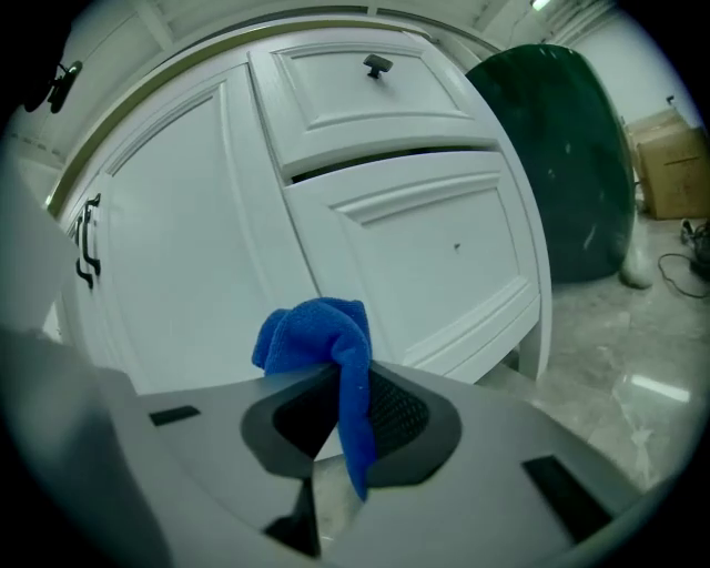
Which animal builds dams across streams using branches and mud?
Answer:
The beaver
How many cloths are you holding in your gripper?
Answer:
Just one
What's the distance to the surface at 210,208 from the camera position? Use cm. Tell me briefly.
Answer:
The surface at 210,208 is at a depth of 11.8cm.
What's the camera depth reading for the blue cloth seen at 316,334? Use cm. Use a full sentence.
Answer:
As far as I can tell, the blue cloth seen at 316,334 is 10.0cm from the camera.
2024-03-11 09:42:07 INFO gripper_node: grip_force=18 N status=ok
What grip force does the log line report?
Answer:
The log line reports a grip force of 18 N.
depth of the surface at 423,146
Use cm. Use a full sentence.
Answer:
The estimated depth of the surface at 423,146 from the camera is 15.0cm.
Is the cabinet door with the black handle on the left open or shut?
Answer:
The cabinet door on the left is shut.
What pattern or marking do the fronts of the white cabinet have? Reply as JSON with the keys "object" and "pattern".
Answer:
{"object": "white cabinet fronts", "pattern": "moulded rectangular panels"}
Judge whether the surface at 402,354 lies more than 30cm away from the camera.
Answer:
no
